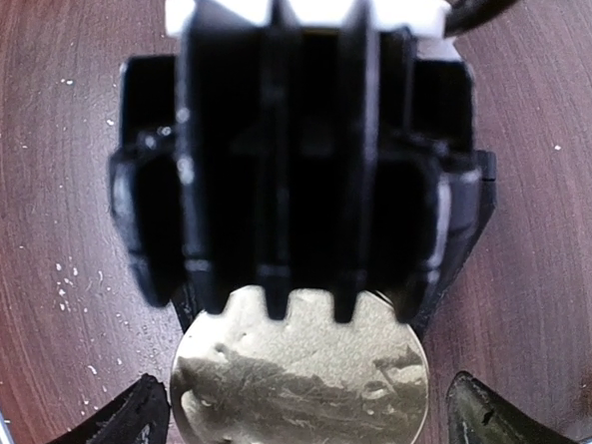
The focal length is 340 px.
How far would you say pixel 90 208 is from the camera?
165 mm

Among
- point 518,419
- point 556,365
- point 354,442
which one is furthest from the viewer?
point 556,365

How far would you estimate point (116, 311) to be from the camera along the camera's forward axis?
0.160 metres

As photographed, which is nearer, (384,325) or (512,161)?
(384,325)

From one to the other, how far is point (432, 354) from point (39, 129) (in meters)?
0.269

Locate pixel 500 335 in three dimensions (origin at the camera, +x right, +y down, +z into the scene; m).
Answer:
(0.112, 0.063, 0.155)

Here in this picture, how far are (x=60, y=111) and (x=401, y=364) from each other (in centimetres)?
22.6

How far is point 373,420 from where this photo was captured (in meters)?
0.090

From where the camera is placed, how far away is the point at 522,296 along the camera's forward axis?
15.7 centimetres

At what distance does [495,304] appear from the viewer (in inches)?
6.17

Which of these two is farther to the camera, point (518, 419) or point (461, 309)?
point (461, 309)

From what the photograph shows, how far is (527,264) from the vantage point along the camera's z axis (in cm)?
15.8

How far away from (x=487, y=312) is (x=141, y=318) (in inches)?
7.19

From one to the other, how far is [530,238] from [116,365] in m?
0.241

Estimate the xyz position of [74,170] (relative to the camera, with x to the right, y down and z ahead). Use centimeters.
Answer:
(-12.9, -3.0, 16.7)

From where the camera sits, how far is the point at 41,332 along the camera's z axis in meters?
0.160

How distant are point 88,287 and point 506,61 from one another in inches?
11.12

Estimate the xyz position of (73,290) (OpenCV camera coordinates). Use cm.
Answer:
(-12.6, 3.9, 16.1)

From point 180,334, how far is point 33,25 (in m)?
0.257

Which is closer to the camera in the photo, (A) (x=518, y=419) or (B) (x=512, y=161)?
(A) (x=518, y=419)

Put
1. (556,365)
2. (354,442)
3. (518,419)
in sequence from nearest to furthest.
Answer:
1. (518,419)
2. (354,442)
3. (556,365)

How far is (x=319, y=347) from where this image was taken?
9.2 centimetres

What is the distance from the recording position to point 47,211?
0.542ft
